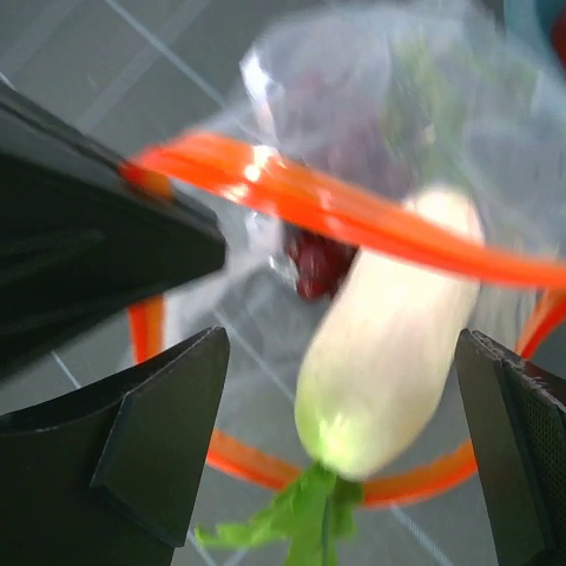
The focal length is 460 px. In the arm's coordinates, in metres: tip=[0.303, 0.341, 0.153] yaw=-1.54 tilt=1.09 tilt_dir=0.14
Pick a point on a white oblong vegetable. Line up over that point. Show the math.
White oblong vegetable: pixel (379, 356)
Spot straight below the gripper: (352, 343)
Error right in the picture ≈ 0.010 m
Error up in the picture ≈ -0.004 m
Picture right, in the arm's axes = (cos(yaw), sin(yaw)) = (cos(-1.54), sin(-1.54)) = (0.031, -1.000)
Picture up, in the arm's axes = (-sin(yaw), cos(yaw)) = (1.000, 0.031)
Move = error right · picture right + error up · picture up = 0.010 · (0.031, -1.000) + (-0.004) · (1.000, 0.031) = (-0.004, -0.010) m
Goal = tip + move = (0.303, 0.341) + (-0.004, -0.010) = (0.299, 0.331) m
Length of the move = √((-0.004)² + (-0.010)²) = 0.011 m
Lined up to begin with (within 0.02 m)? 0.011 < 0.02, so yes
